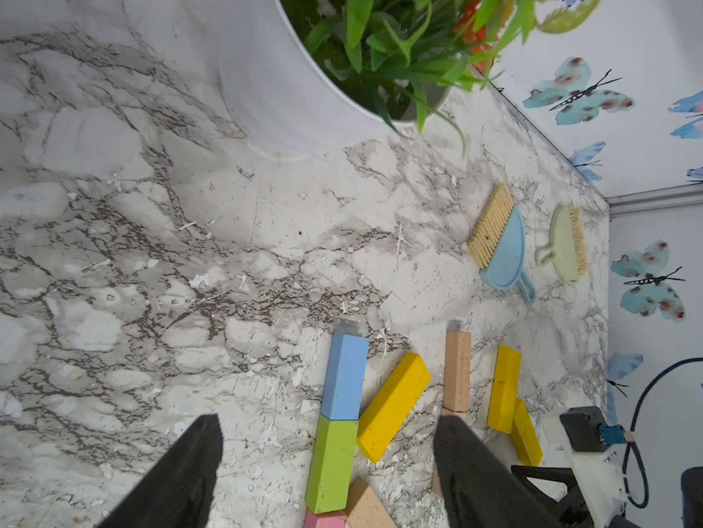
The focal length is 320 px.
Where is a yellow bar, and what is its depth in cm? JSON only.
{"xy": [387, 412], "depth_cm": 27.9}
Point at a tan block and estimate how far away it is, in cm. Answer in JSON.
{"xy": [457, 362], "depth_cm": 34.2}
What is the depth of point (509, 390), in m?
0.39
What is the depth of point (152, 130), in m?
0.20
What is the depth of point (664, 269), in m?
0.62
